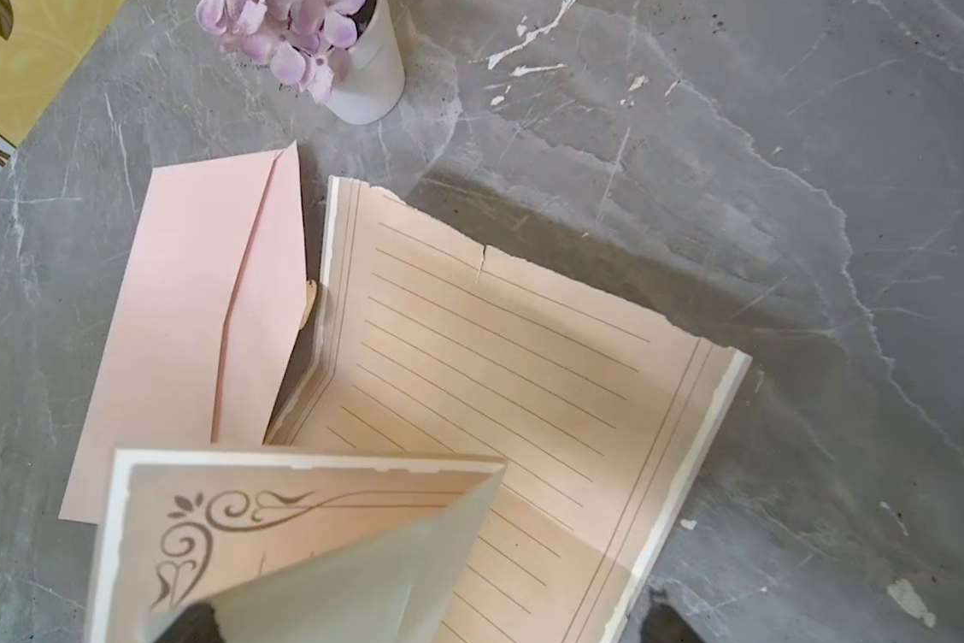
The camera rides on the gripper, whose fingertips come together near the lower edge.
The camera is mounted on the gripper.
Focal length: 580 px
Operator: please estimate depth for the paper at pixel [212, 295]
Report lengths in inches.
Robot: 13.7 inches.
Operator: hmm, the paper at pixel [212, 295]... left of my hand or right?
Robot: Left.
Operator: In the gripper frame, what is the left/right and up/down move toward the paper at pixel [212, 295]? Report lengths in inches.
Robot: Left by 4.9 inches; down by 2.4 inches.
